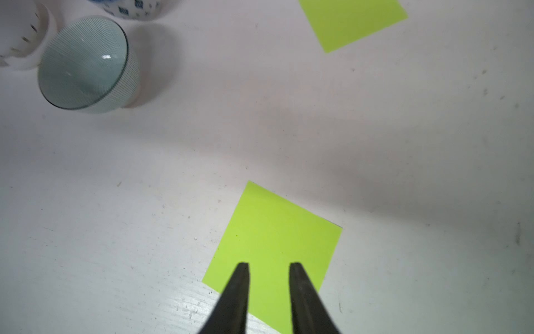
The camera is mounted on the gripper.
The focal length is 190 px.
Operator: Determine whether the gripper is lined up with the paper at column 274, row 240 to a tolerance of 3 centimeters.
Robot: no
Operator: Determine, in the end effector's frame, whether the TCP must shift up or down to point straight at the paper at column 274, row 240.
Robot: down
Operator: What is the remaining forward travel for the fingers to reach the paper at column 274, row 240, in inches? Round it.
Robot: 4
